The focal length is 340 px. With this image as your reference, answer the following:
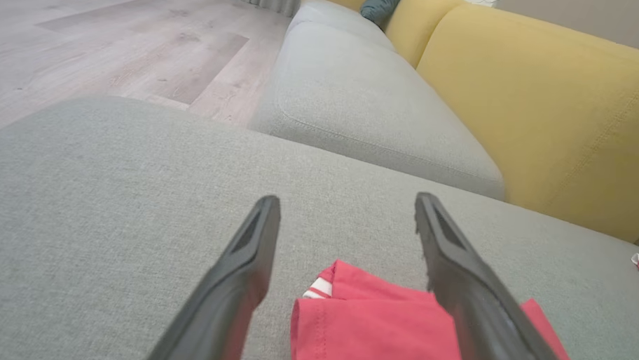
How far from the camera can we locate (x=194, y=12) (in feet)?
7.85

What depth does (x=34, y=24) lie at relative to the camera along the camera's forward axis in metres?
1.43

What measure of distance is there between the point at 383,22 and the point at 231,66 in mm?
1187

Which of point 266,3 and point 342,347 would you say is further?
point 266,3

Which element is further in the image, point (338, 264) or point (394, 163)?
point (394, 163)

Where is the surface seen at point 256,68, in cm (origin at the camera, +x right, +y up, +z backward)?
(-33.5, 59.4, -184.1)

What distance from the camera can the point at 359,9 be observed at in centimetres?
254.7

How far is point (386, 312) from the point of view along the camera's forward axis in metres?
0.23

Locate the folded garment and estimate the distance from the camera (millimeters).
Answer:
(381, 343), 205 millimeters

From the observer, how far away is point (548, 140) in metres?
0.71

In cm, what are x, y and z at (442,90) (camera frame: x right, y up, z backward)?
(47.3, 34.6, -128.0)

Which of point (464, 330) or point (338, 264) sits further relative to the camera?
point (338, 264)

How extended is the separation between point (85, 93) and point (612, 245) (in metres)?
1.42

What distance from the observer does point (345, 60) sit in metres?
1.02

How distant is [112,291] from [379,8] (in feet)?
8.03

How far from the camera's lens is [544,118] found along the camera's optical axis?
2.398ft

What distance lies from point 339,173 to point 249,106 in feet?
3.53

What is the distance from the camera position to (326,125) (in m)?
0.65
